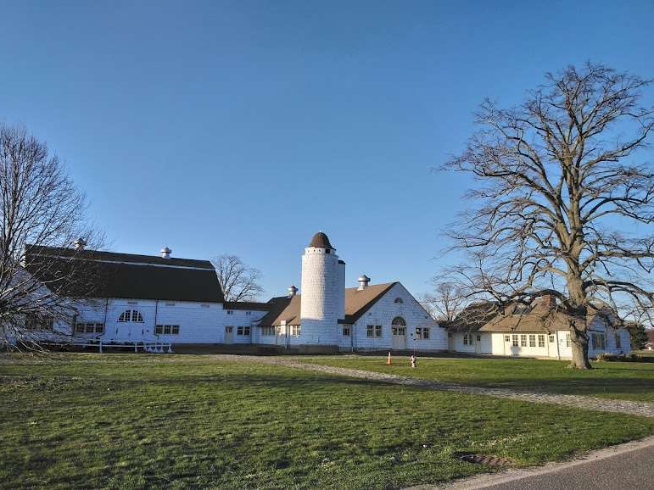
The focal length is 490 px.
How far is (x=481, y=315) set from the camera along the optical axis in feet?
81.1

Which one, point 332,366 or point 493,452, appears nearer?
point 493,452

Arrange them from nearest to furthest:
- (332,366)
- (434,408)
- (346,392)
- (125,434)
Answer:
1. (125,434)
2. (434,408)
3. (346,392)
4. (332,366)

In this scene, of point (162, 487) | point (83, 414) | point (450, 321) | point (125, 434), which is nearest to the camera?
point (162, 487)

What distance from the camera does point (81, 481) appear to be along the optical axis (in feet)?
18.4

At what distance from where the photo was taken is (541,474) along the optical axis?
6646 millimetres

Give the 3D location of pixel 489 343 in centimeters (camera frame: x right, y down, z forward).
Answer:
(1466, 895, 4520)

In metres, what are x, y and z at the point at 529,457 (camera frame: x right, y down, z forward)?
(3.01, 3.17, 7.48)

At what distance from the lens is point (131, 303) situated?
38344mm

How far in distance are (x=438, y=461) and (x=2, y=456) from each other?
19.4 feet

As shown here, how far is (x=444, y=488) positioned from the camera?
19.8ft

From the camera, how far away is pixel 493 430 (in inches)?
368

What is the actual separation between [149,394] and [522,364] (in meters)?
22.8

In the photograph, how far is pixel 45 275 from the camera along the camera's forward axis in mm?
15010

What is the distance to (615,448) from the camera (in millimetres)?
8258

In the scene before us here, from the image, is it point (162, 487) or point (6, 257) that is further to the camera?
point (6, 257)

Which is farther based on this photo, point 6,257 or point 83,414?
point 6,257

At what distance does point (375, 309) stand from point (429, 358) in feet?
28.8

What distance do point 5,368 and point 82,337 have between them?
19238 millimetres

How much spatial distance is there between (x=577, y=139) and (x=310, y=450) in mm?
23703

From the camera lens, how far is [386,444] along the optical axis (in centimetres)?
785

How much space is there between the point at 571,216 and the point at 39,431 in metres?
25.5

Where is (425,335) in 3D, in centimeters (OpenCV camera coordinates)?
(878, 813, 4461)
